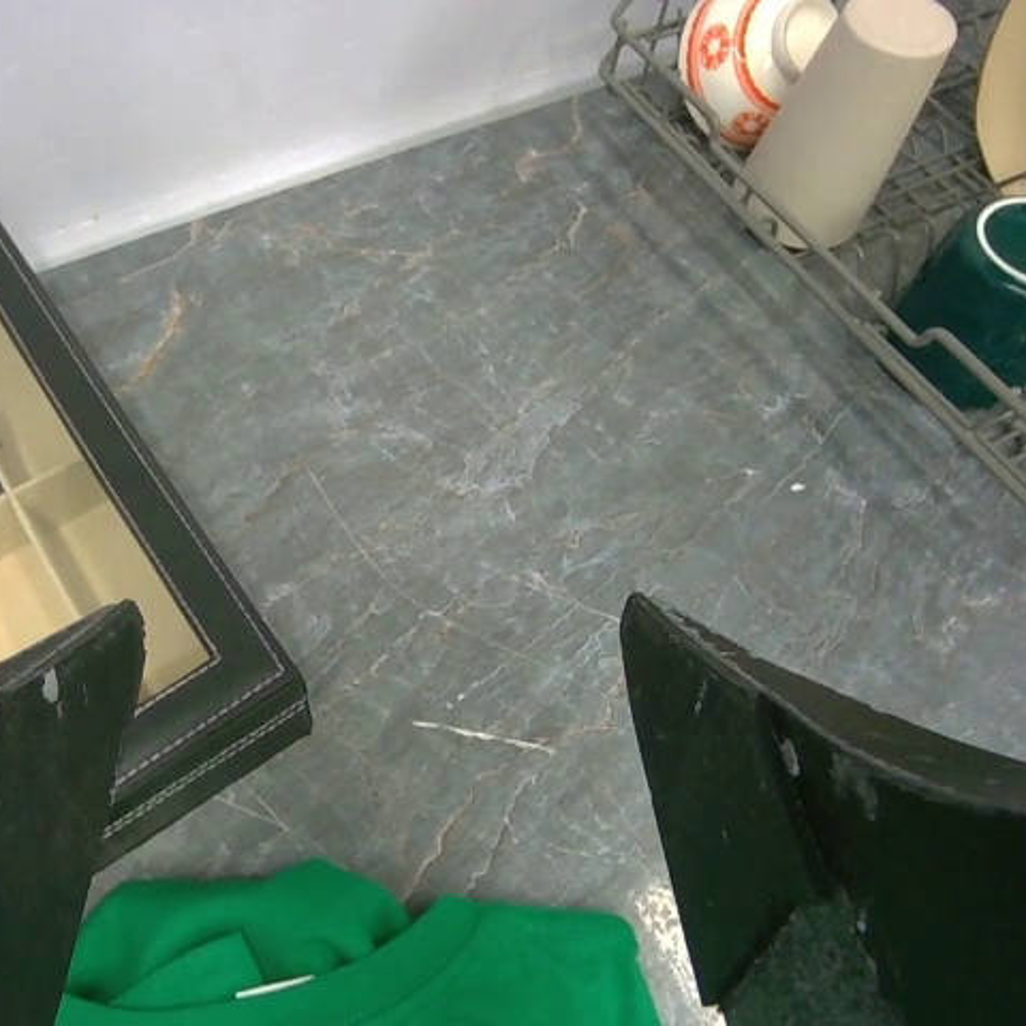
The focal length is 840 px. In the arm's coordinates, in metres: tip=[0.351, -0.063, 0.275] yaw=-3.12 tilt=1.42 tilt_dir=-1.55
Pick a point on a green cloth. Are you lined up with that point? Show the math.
Green cloth: at (167, 952)
Going straight down, the gripper lands at: (404, 859)
Offset right in the image ≈ -0.090 m
Offset up in the image ≈ -0.040 m
Image right, in the arm's axes = (cos(yaw), sin(yaw)) = (cos(-3.12), sin(-3.12)) = (-1.000, -0.022)
Image up, in the arm's axes = (-sin(yaw), cos(yaw)) = (0.022, -1.000)
Move = offset right × image right + offset up × image up = -0.090 × (-1.000, -0.022) + (-0.040) × (0.022, -1.000) = (0.089, 0.042) m
Goal = tip + move = (0.351, -0.063) + (0.089, 0.042) = (0.440, -0.021) m
Length of the move = √(0.089² + 0.042²) = 0.098 m
Lined up (within 0.02 m)? 0.098 ≥ 0.02, so no
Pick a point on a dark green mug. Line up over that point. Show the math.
Dark green mug: at (988, 287)
Going straight down, the gripper lands at: (404, 859)
Offset right in the image ≈ 0.309 m
Offset up in the image ≈ 0.259 m
Image right, in the arm's axes = (cos(yaw), sin(yaw)) = (cos(-3.12), sin(-3.12)) = (-1.000, -0.022)
Image up, in the arm's axes = (-sin(yaw), cos(yaw)) = (0.022, -1.000)
Move = offset right × image right + offset up × image up = 0.309 × (-1.000, -0.022) + 0.259 × (0.022, -1.000) = (-0.303, -0.266) m
Goal = tip + move = (0.351, -0.063) + (-0.303, -0.266) = (0.048, -0.329) m
Length of the move = √((-0.303)² + (-0.266)²) = 0.403 m
Lined up to begin with (within 0.02 m)? 0.403 ≥ 0.02, so no
